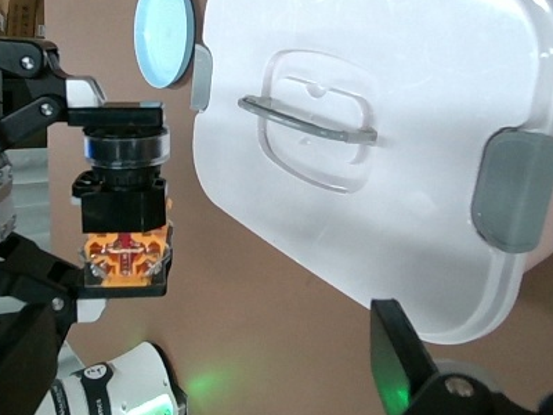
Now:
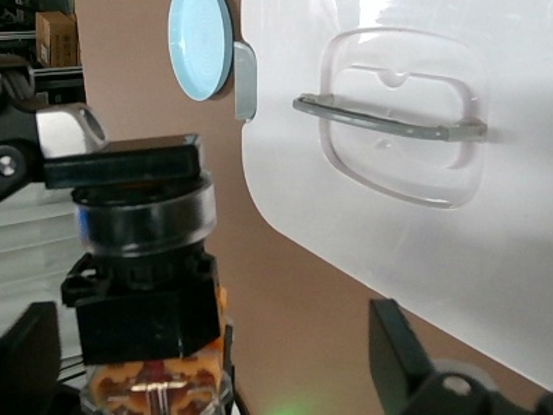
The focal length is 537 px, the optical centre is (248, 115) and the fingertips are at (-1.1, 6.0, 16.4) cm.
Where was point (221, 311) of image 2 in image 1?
[167, 213]
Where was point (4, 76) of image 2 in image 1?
[48, 55]
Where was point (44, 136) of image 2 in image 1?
[70, 94]
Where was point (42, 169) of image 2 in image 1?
[66, 113]
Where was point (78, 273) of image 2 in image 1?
[81, 180]
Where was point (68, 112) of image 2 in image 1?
[85, 81]
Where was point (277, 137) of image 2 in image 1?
[223, 128]
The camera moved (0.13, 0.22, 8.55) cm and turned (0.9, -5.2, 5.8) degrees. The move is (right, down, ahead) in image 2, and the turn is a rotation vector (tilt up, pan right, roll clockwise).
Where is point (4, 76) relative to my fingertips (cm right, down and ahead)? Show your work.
Match in image 1: (48, 55)
Lens distortion: small
Corrected for the turn = (48, 55) rotated by (-0.9, 5.2, -5.8) degrees = (98, 83)
Disparity in x = 98 - 4 = 94 px
Pixels from centre = 98 - 248 = -150 px
Depth = (focal length × move right - pixels from centre × move ahead) / disparity = (537 × 0.13 - (-150) × 8.55) / 94 = (69.81 - (-1282.5)) / 94 = 1352.31 / 94 = 14.4 cm
Right of the camera = (x - centre x) × depth / focal length = (4 - 248) × 14.4 / 537 = -6.5 cm
Down from the camera = (y - centre y) × depth / focal length = (76 - 115) × 14.4 / 537 = -1.0 cm
Offset = (right, down, depth) - fingertips = (-6.5, -1.0, 14.4) - (-1.1, 6.0, 16.4) = (-5.4, -7.0, -2.0) cm
Is that point where the fingertips would close? no
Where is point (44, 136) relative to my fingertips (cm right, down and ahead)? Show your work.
Match in image 1: (70, 94)
Lens distortion: small
Corrected for the turn = (70, 94) rotated by (-0.9, 5.2, -5.8) degrees = (122, 118)
Disparity in x = 122 - 44 = 78 px
Pixels from centre = 122 - 248 = -126 px
Depth = (focal length × move right - pixels from centre × move ahead) / disparity = (537 × 0.13 - (-126) × 8.55) / 78 = (69.81 - (-1077.3)) / 78 = 1147.11 / 78 = 14.7 cm
Right of the camera = (x - centre x) × depth / focal length = (44 - 248) × 14.7 / 537 = -5.6 cm
Down from the camera = (y - centre y) × depth / focal length = (136 - 115) × 14.7 / 537 = 0.6 cm
Offset = (right, down, depth) - fingertips = (-5.6, 0.6, 14.7) - (-1.1, 6.0, 16.4) = (-4.5, -5.4, -1.7) cm
Is that point where the fingertips would close? no
